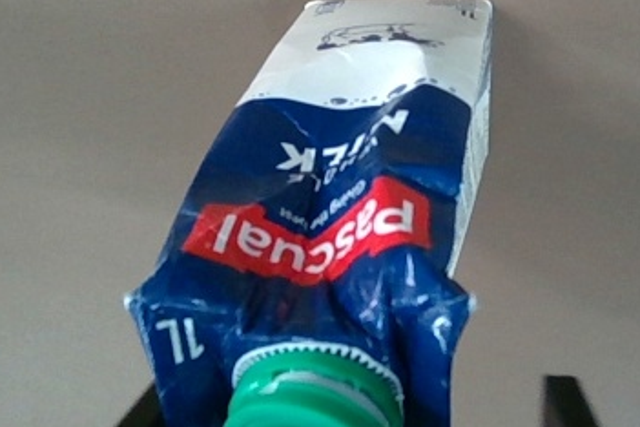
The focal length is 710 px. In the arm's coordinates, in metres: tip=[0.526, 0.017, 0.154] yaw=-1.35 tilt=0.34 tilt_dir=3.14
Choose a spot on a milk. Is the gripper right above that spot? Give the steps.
Milk: pixel (336, 232)
Going straight down, the gripper lands at: (375, 402)
Error right in the picture ≈ -0.007 m
Error up in the picture ≈ 0.047 m
Picture right, in the arm's axes = (cos(yaw), sin(yaw)) = (cos(-1.35), sin(-1.35)) = (0.219, -0.976)
Picture up, in the arm's axes = (-sin(yaw), cos(yaw)) = (0.976, 0.219)
Move = error right × picture right + error up × picture up = -0.007 × (0.219, -0.976) + 0.047 × (0.976, 0.219) = (0.044, 0.017) m
Target = tip + move = (0.526, 0.017) + (0.044, 0.017) = (0.570, 0.034) m
Length of the move = √(0.044² + 0.017²) = 0.047 m
Lined up (within 0.02 m)? 0.047 ≥ 0.02, so no
